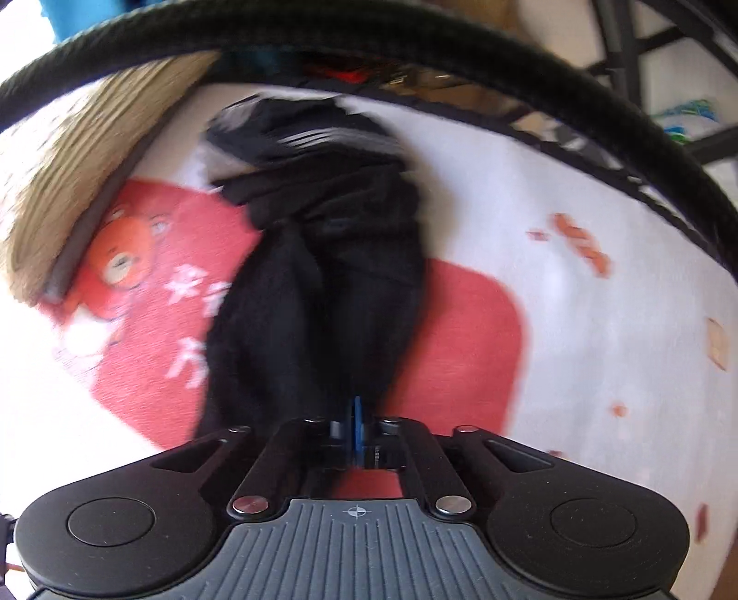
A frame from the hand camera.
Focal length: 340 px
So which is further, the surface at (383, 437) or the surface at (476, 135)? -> The surface at (476, 135).
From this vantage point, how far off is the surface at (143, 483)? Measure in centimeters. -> 5.6 centimeters.
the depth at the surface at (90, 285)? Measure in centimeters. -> 18.7 centimeters.
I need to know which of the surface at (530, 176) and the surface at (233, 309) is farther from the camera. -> The surface at (530, 176).
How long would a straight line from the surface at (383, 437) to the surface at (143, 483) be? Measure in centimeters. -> 6.7 centimeters.
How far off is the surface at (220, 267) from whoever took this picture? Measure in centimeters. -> 18.2 centimeters.
